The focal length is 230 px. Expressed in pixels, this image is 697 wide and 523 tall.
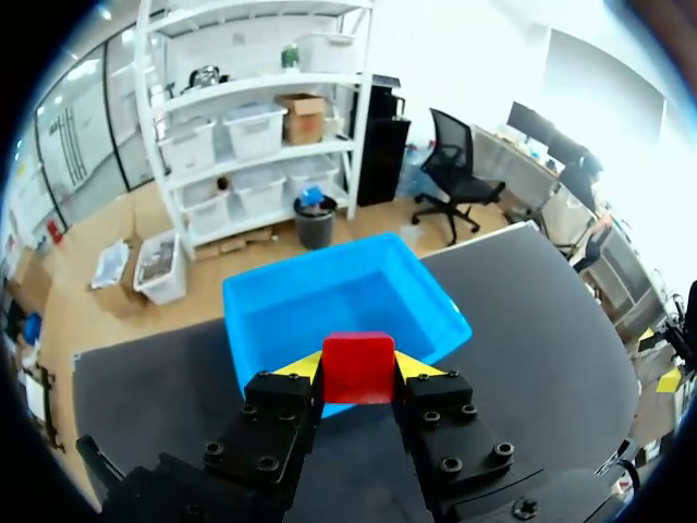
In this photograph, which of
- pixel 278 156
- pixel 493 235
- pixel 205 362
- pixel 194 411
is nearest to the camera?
pixel 194 411

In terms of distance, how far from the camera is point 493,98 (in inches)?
65.94

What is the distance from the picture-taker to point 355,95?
49.53 inches

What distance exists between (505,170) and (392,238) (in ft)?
9.836

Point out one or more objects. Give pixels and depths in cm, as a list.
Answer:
- blue plastic box (349, 296): 31.2 cm
- red cube (357, 366): 9.9 cm

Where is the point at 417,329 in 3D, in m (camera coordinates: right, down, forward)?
(0.078, 0.083, 0.289)

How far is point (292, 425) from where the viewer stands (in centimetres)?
6.2

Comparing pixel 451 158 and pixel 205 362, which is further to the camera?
pixel 451 158

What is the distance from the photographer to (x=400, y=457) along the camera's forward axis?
0.182 meters

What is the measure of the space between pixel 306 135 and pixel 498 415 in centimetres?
128.0

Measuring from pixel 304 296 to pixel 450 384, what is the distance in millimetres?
248

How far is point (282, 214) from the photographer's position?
1299 millimetres

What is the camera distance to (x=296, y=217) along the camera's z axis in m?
1.199

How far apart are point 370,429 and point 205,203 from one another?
125.1 centimetres

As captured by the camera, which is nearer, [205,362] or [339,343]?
[339,343]

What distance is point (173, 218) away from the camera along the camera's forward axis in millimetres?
950

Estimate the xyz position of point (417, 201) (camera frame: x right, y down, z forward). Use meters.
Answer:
(0.503, -0.556, 1.854)

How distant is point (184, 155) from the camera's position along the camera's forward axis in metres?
0.752
